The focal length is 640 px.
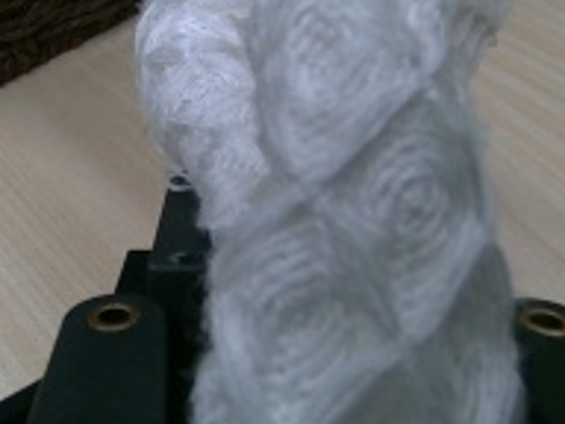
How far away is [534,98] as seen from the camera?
0.679 feet

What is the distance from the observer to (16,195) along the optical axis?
6.84 inches

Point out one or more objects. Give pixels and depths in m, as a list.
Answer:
- cloth (342, 110): 0.064 m

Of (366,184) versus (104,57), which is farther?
(104,57)

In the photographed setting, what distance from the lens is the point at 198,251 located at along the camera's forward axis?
86mm

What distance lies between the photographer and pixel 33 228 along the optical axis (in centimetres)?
16.9

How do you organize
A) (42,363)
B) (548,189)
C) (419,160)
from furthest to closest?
(548,189) > (42,363) > (419,160)

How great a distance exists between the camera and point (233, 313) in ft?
0.214

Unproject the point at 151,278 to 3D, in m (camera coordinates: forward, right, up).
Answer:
(0.084, -0.017, -0.009)

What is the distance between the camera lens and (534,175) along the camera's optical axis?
0.631 ft

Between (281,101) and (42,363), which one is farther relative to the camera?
(42,363)

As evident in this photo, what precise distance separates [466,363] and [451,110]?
0.025 metres

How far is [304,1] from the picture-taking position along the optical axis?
0.218 ft

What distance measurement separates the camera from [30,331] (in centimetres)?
15.6

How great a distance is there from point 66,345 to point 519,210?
0.146 m

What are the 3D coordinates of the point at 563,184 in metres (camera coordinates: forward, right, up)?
(0.192, 0.081, 0.008)

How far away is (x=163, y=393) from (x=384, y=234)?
0.027 m

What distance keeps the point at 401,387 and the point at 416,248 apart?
0.013 meters
